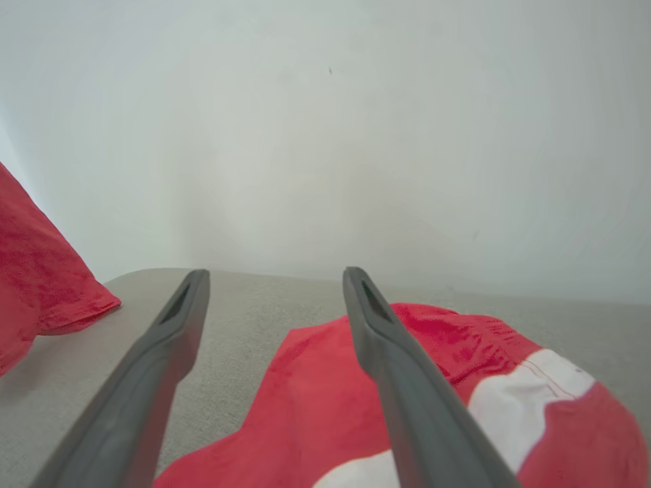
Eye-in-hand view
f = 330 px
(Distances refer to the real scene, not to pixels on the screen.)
What is the distance between the spot at [110, 320] and the spot at [450, 186], measured point to point? Roughly is fine.
47 cm
What is the distance between the spot at [352, 213] and the spot at [31, 259], measured point to point? Roughly is fine.
43 cm
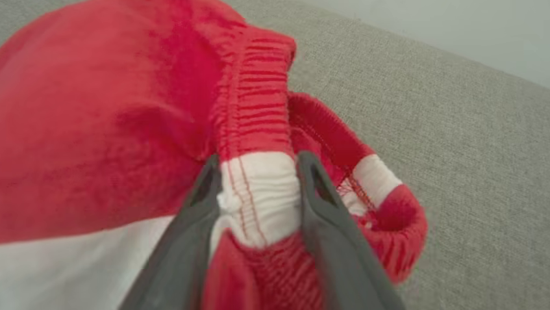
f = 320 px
What is the distance between the spot at [287, 7] and the spot at [512, 285], measured point to point? Roughly is fine.
21 cm
What is the distance between the spot at [430, 179] and the spot at [529, 136], measured point to point? Roughly is fine.
7 cm
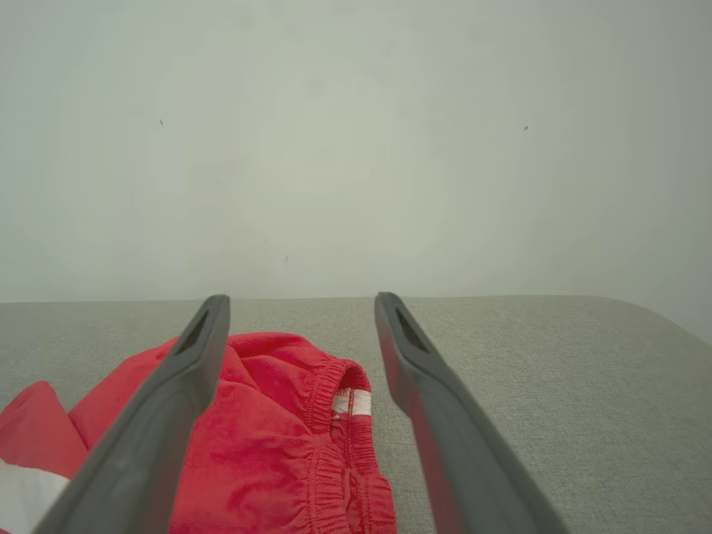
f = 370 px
What is the distance between the spot at [381, 281] and the spot at [699, 332], measured point to point? Roughly is fine.
58 cm
What is the distance between the spot at [123, 452] and the spot at [394, 357], measured point to point? Roughly is fine.
6 cm
